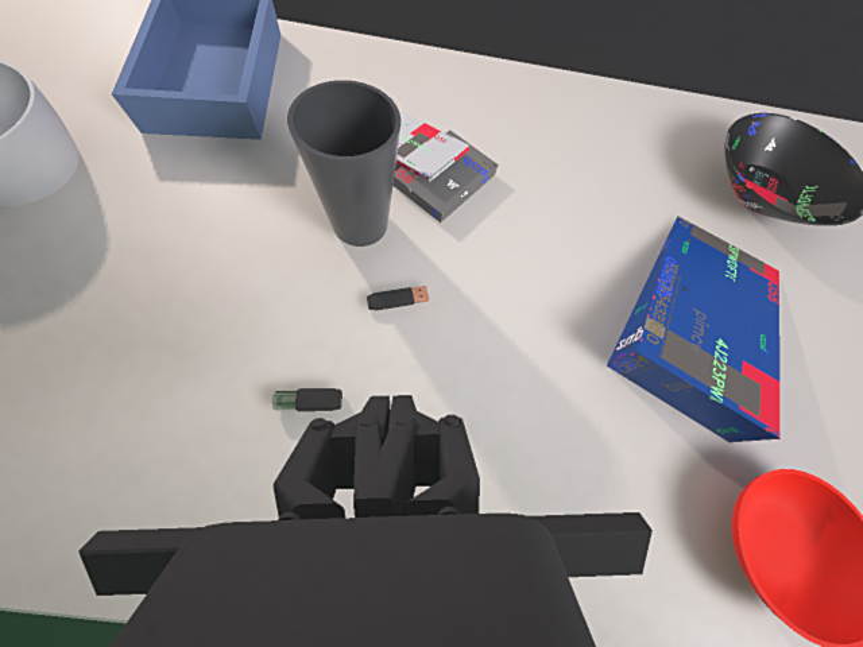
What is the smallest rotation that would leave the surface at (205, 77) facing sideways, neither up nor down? approximately 90°
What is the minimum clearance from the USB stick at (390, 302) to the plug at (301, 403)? approximately 6.4 cm
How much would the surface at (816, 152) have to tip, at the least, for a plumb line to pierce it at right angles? approximately 45°
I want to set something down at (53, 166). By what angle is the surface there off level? approximately 77°
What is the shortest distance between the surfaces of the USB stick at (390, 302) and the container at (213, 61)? approximately 18.9 cm
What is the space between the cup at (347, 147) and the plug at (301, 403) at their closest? approximately 11.8 cm
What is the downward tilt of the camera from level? approximately 68°
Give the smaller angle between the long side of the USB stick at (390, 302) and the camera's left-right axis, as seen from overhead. approximately 13°
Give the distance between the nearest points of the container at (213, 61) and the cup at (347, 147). approximately 10.2 cm
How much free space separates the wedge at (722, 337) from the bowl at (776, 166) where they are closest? approximately 3.6 cm
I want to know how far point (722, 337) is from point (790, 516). approximately 12.7 cm
